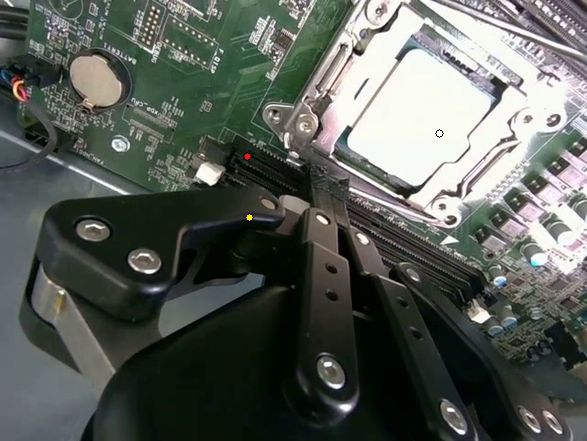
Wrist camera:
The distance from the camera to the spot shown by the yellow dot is 4 in.
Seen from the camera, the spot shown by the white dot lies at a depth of 5 in.
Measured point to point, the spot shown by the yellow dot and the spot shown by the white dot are 3 in apart.
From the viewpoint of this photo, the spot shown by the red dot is 6 in away.
